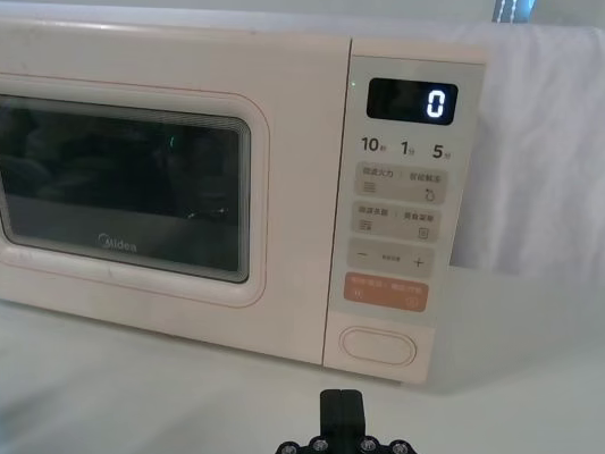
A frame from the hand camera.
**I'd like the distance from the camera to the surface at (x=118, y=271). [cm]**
approx. 37.2 centimetres

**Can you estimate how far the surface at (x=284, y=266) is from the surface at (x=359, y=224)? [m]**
approx. 0.066 metres

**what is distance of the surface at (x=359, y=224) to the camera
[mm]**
approx. 304 millimetres

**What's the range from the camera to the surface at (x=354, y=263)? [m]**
approx. 0.314 metres

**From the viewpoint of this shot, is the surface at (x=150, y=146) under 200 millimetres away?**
no

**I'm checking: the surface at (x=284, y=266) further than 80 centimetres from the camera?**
no

